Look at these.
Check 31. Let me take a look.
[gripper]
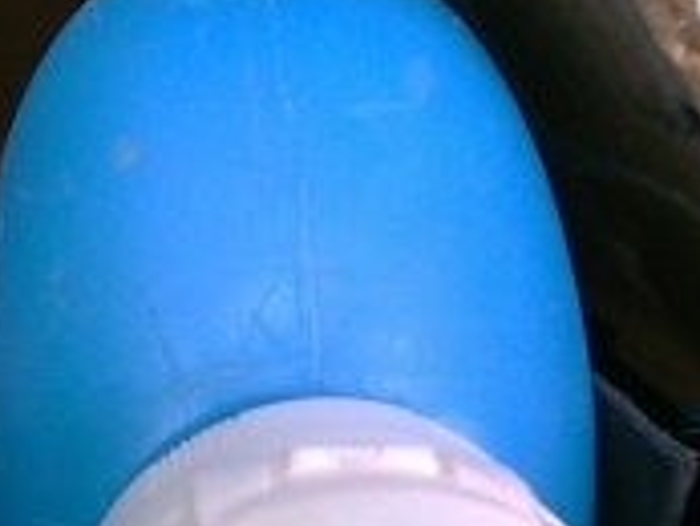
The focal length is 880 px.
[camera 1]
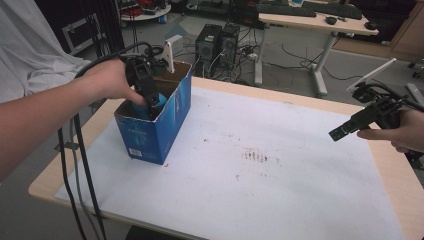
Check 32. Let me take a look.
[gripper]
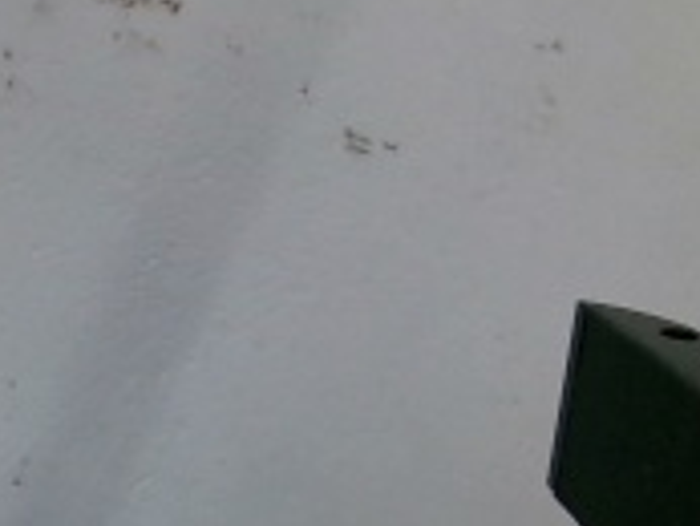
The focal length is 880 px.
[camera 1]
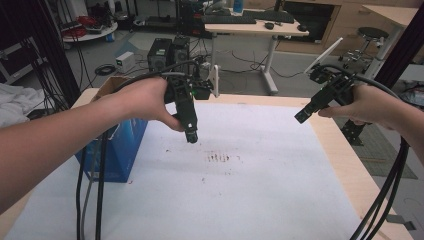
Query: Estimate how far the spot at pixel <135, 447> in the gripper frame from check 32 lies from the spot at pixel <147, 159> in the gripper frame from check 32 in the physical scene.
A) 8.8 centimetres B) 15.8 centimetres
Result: A
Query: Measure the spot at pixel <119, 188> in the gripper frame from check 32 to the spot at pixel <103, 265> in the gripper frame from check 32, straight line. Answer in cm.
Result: 2.3 centimetres
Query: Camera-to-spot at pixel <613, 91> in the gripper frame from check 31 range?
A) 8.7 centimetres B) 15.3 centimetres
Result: A
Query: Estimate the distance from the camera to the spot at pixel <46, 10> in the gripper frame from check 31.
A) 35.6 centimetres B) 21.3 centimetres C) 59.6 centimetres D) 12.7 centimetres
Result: B
